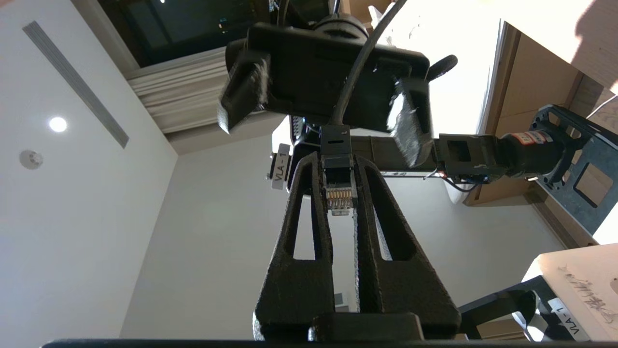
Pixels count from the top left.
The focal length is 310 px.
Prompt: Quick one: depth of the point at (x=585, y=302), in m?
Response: Roughly 0.273 m

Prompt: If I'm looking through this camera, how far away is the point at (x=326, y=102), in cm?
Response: Roughly 21.7 cm

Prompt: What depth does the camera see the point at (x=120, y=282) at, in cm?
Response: Roughly 242.3 cm

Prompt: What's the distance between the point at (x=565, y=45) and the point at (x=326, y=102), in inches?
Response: Roughly 19.2 in

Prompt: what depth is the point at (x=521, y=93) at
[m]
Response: Roughly 1.267 m

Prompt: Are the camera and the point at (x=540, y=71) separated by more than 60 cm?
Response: Yes

